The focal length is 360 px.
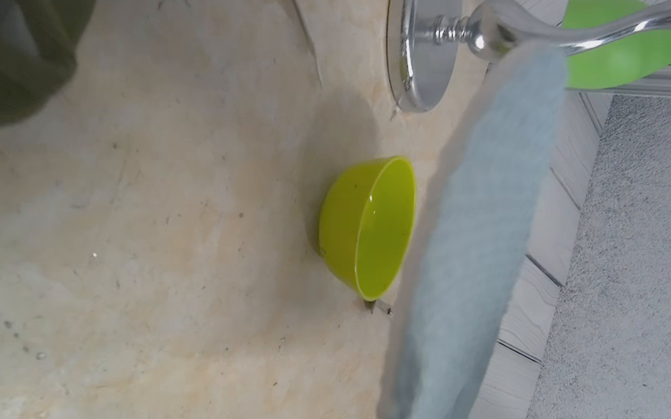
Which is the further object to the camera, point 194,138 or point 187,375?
point 187,375

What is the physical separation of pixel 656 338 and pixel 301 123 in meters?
0.770

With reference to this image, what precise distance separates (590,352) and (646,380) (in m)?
0.091

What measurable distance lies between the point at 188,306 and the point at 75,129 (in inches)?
4.07

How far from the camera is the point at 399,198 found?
0.329 m

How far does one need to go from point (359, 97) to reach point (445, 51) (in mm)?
153

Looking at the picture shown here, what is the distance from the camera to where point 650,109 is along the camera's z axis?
0.685 m

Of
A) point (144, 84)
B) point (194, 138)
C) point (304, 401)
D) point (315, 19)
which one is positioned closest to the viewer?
point (144, 84)

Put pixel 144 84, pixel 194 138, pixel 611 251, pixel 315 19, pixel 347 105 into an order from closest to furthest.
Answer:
1. pixel 144 84
2. pixel 194 138
3. pixel 315 19
4. pixel 347 105
5. pixel 611 251

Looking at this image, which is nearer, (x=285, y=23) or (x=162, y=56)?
(x=162, y=56)

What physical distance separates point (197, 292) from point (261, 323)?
74 millimetres

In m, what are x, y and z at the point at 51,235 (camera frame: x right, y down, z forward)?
(-0.109, 0.010, 0.138)

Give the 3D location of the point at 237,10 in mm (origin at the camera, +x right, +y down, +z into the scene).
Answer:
(-51, -96, 196)

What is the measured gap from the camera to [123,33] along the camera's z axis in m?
0.149

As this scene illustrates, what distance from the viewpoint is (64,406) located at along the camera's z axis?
15.3cm

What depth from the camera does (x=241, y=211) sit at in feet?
0.743

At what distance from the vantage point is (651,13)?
0.965 feet

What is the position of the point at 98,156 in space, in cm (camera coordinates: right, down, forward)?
(-9.6, -2.0, 14.9)

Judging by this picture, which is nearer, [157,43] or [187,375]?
[157,43]

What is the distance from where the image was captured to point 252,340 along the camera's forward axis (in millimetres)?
262

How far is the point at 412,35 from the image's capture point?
0.342m

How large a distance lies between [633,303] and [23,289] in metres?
0.875

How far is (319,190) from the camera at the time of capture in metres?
0.299
